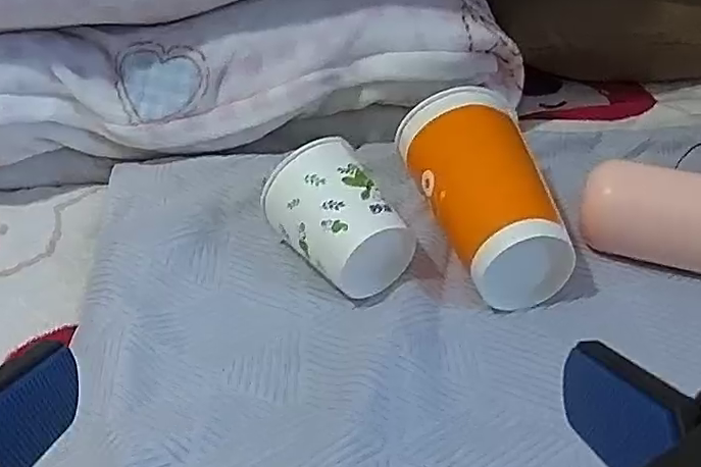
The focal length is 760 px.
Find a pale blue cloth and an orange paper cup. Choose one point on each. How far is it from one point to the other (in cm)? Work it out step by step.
Pale blue cloth: pixel (254, 412), depth ≈ 37.8 cm
Orange paper cup: pixel (464, 150), depth ≈ 46.4 cm
Gap across the image ≈ 18.4 cm
Depth gap = 46.4 − 37.8 = 8.6 cm
Distance = √(gap across the image² + depth gap²) = √(18.4² + 8.6²) = 20.3 cm
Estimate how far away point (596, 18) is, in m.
0.662
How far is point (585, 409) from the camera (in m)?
0.127
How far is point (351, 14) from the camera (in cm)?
54.9
